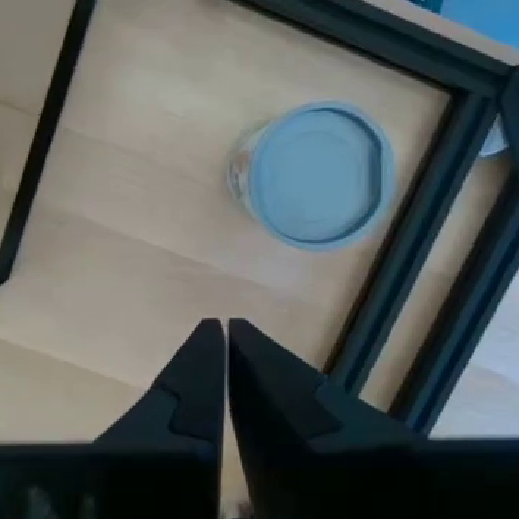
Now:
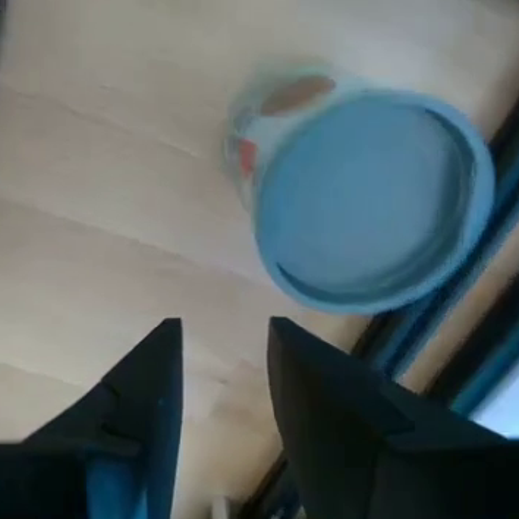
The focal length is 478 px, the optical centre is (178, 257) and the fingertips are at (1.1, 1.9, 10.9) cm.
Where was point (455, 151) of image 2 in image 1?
[370, 145]
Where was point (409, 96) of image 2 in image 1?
[337, 104]
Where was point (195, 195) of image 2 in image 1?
[207, 211]
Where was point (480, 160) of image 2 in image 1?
[385, 148]
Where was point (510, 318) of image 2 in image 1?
[452, 313]
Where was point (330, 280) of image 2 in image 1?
[310, 233]
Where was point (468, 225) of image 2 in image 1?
[384, 191]
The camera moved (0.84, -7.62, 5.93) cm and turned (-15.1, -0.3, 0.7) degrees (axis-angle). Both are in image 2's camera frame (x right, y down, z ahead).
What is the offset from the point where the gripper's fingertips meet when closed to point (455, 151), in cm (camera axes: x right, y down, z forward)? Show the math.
In image 1: (370, 145)
Lens distortion: small
With the camera's turn undone = (370, 145) rotated by (15.1, 0.3, -0.7) degrees = (391, -3)
Disparity in y = -3 - 151 = -154 px
Pixels from centre = -3 - 257 = -260 px
Depth = (focal length * move down - pixels from centre * move ahead) / disparity = (478 * (-7.62) - (-260) * 5.93) / (-154) = (-3642.36 - (-1541.8)) / (-154) = -2100.56 / (-154) = 13.6 cm
Right of the camera = (x - centre x) * depth / focal length = (455 - 178) * 13.6 / 478 = 7.9 cm
Down from the camera = (y - centre y) * depth / focal length = (151 - 257) * 13.6 / 478 = -3.0 cm
From the fingertips = (right, down, depth) - fingertips = (7.9, -3.0, 13.6) - (1.1, 1.9, 10.9) = (6.8, -4.9, 2.7) cm
Between the fingers? no
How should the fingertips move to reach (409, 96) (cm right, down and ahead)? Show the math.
In image 1: (337, 104)
Lens distortion: small
With the camera's turn undone = (337, 104) rotated by (15.1, 0.3, -0.7) degrees = (358, -54)
Disparity in y = -54 - 96 = -150 px
Pixels from centre = -54 - 257 = -311 px
Depth = (focal length * move down - pixels from centre * move ahead) / disparity = (478 * (-7.62) - (-311) * 5.93) / (-150) = (-3642.36 - (-1844.23)) / (-150) = -1798.13 / (-150) = 12.0 cm
Right of the camera = (x - centre x) * depth / focal length = (409 - 178) * 12.0 / 478 = 5.8 cm
Down from the camera = (y - centre y) * depth / focal length = (96 - 257) * 12.0 / 478 = -4.0 cm
From the fingertips = (right, down, depth) - fingertips = (5.8, -4.0, 12.0) - (1.1, 1.9, 10.9) = (4.7, -5.9, 1.1) cm
Between the fingers? no
